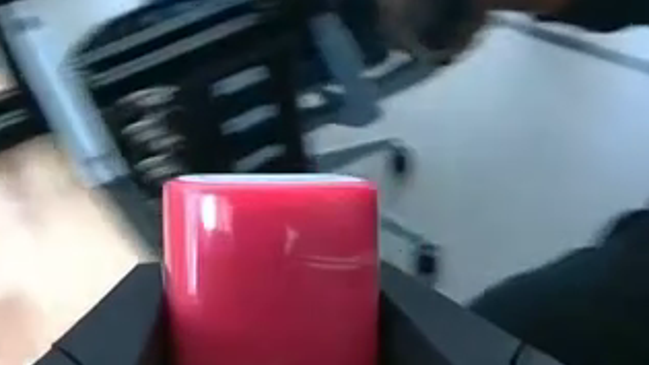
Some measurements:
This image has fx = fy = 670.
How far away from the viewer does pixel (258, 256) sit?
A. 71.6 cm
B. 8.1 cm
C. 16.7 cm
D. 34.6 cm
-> B
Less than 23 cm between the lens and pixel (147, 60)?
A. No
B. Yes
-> A
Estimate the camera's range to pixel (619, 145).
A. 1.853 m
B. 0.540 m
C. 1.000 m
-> A
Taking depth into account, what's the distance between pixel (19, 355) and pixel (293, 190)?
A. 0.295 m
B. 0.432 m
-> A
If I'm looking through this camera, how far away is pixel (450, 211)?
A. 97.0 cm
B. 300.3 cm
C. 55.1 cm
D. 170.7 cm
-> D
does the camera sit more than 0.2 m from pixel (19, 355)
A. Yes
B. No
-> A
